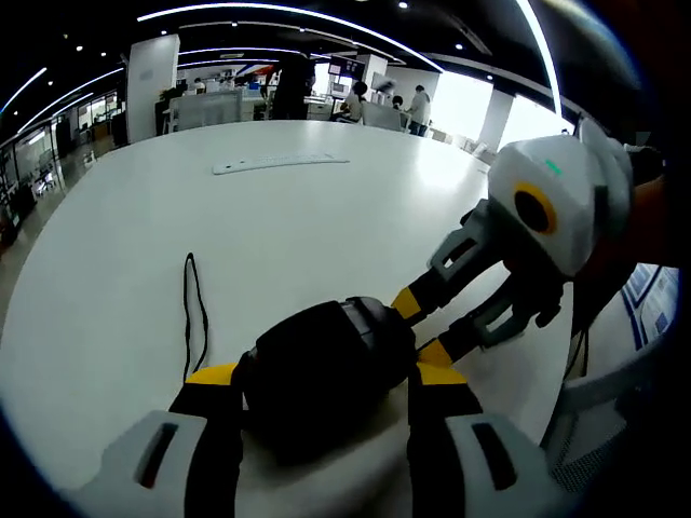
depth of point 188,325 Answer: 14.4 cm
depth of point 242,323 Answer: 16.1 cm
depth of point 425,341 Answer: 17.7 cm
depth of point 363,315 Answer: 8.8 cm
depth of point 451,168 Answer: 73.3 cm
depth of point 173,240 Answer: 20.9 cm
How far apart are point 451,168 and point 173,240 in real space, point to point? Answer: 87.9 cm
